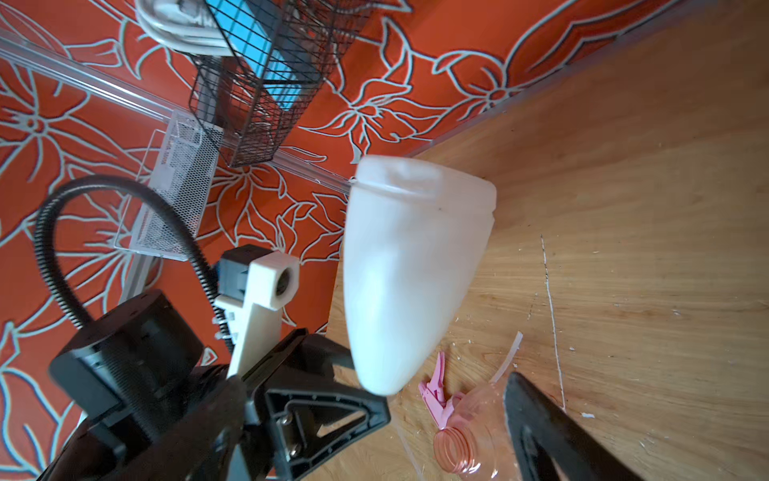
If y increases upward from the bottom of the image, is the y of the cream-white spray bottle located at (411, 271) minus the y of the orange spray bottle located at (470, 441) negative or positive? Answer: positive
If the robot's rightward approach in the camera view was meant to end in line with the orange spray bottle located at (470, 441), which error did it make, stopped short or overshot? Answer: stopped short
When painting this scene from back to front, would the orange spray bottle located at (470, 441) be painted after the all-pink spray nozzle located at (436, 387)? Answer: yes
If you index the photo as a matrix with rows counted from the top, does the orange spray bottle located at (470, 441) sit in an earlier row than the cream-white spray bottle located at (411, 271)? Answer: no
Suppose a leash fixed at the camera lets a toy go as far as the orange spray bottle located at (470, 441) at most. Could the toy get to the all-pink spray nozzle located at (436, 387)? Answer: no
